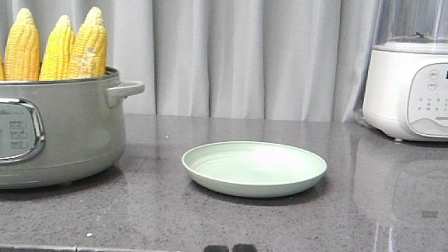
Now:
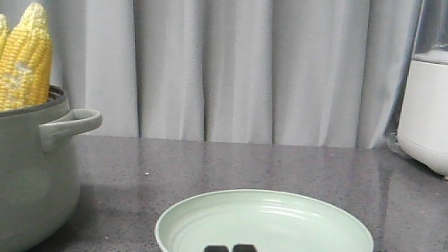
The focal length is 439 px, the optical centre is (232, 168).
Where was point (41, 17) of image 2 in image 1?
[100, 17]
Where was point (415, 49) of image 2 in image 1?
[374, 41]
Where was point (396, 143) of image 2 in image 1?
[362, 117]
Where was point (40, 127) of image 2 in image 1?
[106, 90]
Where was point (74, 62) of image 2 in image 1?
hidden
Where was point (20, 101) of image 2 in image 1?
[89, 75]
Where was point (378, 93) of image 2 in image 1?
[348, 77]
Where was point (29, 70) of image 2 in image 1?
[94, 54]
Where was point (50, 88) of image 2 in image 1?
[105, 67]
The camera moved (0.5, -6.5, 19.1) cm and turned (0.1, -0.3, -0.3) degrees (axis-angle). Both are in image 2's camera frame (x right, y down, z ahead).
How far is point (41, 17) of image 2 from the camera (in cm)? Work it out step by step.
Match in image 1: (100, 17)
Lens distortion: small
With the camera's turn undone = (100, 17) rotated by (-0.1, 0.3, 0.3) degrees = (103, 17)
Shift in x = 103 - 41 = 62 px
Pixels from centre = 103 - 232 = -129 px
Depth = (focal length × move right - pixels from centre × move ahead) / shift = (439 × 0.5 - (-129) × 19.1) / 62 = (219.5 - (-2463.9)) / 62 = 2683.4 / 62 = 43.3 cm
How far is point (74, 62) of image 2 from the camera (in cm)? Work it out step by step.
Match in image 1: hidden, so can't triangulate
Depth by eye ≈ 79.7 cm
